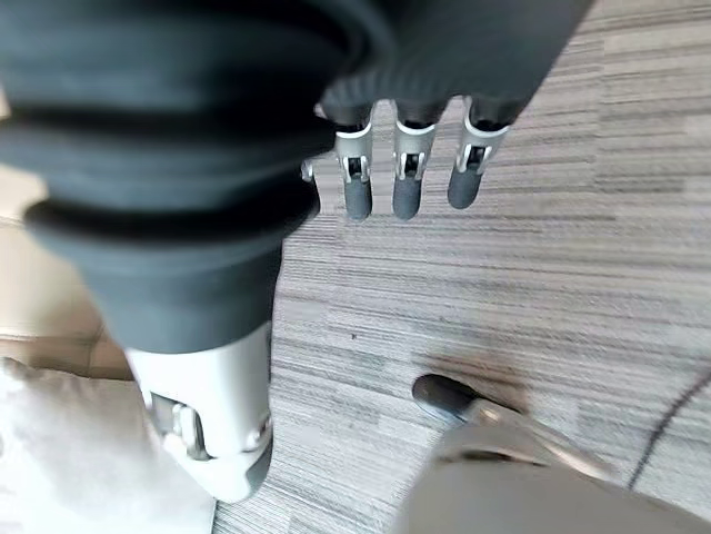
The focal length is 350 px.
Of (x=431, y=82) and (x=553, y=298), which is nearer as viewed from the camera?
(x=431, y=82)

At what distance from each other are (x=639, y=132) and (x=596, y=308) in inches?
10.43

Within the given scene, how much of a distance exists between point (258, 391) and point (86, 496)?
1.926ft

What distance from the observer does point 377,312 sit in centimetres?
63.3

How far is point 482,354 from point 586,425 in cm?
16.0

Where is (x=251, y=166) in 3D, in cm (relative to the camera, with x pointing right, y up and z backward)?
(-1.5, 1.9, -5.7)

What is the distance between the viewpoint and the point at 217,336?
8.3cm

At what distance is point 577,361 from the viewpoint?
19.87 inches

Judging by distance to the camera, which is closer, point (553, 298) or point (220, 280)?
point (220, 280)

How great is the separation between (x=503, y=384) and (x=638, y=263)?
252 millimetres

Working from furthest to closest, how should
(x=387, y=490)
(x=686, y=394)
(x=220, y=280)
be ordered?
(x=387, y=490)
(x=686, y=394)
(x=220, y=280)

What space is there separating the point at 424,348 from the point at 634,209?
0.36m

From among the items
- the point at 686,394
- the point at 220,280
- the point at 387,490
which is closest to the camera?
the point at 220,280

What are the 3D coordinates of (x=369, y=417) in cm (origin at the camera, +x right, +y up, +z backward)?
(5.2, -23.4, -61.4)

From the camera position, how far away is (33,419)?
1.573 feet

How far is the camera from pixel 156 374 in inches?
3.64

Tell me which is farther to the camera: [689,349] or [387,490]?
[387,490]

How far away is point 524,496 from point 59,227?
8.21 inches

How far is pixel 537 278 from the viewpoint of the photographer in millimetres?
538

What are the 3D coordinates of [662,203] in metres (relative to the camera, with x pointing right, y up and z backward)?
(0.450, 0.113, -0.487)

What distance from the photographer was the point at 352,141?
0.13 m

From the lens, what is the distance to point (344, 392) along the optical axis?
63.7 cm

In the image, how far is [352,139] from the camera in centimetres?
13.0
